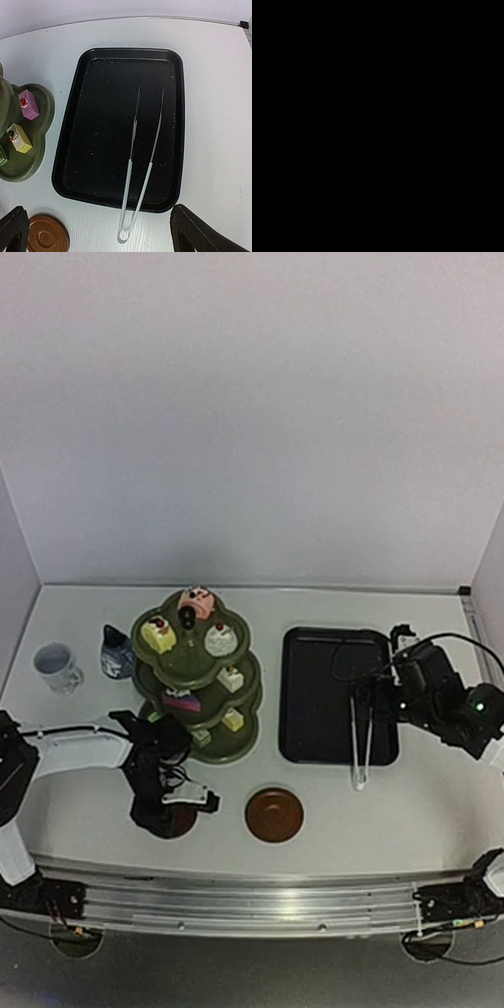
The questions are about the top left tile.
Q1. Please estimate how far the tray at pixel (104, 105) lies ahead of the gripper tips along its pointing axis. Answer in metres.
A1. 0.304 metres

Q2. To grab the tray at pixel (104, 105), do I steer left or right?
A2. right

